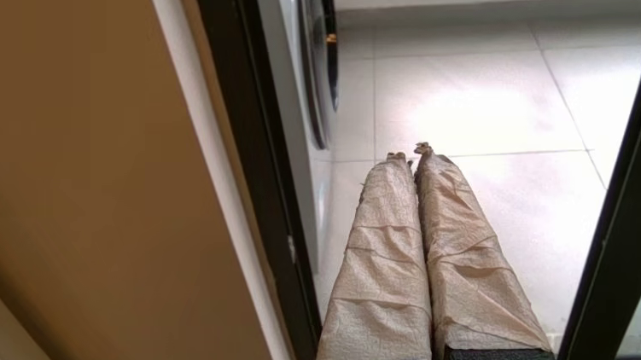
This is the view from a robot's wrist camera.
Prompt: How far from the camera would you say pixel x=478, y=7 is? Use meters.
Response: 2.192 meters

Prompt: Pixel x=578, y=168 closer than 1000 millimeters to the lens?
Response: No

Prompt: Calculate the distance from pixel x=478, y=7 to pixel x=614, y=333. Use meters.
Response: 1.641 meters

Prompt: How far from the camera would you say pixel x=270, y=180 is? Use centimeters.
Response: 67.2 centimeters

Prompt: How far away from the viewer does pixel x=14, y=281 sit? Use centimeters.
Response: 68.8 centimeters

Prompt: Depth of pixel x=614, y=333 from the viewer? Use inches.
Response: 33.7 inches

